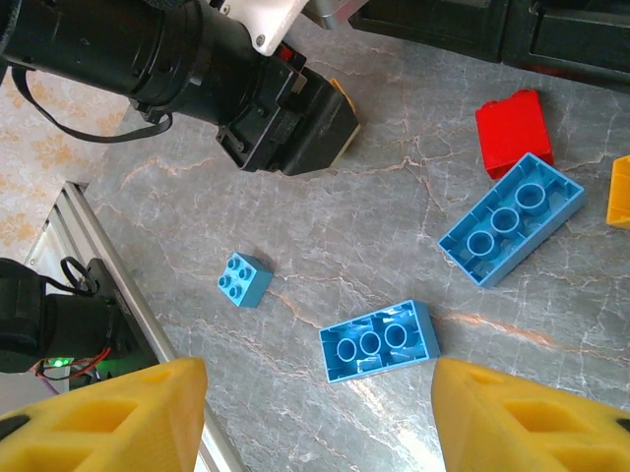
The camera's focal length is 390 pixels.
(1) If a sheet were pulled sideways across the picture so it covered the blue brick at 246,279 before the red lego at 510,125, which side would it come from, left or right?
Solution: left
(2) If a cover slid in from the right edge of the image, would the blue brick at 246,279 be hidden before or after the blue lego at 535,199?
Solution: after
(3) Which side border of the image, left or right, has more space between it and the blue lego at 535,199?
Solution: left
